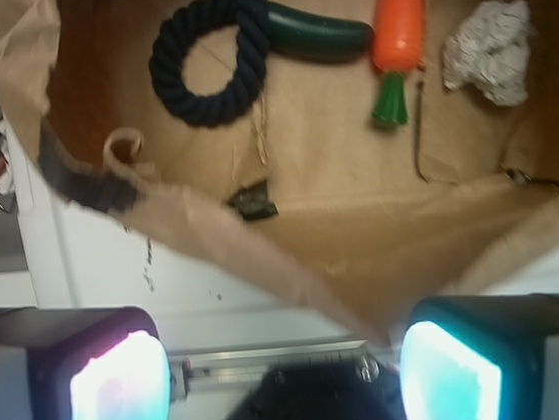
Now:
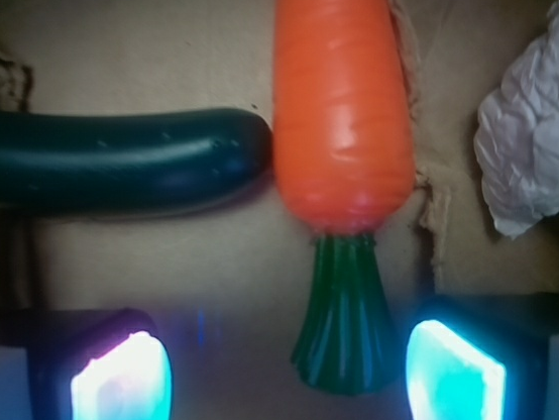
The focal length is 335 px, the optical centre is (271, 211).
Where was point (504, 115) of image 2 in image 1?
[453, 41]
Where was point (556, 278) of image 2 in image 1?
[467, 113]
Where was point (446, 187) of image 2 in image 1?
[430, 68]
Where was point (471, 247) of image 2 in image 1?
[436, 94]
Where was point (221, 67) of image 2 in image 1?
[351, 6]
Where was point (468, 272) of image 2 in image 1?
[433, 103]
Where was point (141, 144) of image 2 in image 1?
[334, 27]
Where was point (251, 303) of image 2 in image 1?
[349, 104]
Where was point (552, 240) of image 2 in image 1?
[468, 98]
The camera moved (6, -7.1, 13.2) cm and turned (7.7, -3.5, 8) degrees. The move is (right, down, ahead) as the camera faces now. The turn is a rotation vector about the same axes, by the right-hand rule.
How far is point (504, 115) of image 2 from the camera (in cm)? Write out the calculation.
Same point in image 1: (453, 41)
Lens distortion: too large to triangulate
Depth ≈ 6.4 cm
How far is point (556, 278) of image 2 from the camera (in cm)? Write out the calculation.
Same point in image 1: (467, 113)
Lens distortion: too large to triangulate
Depth ≈ 7.9 cm
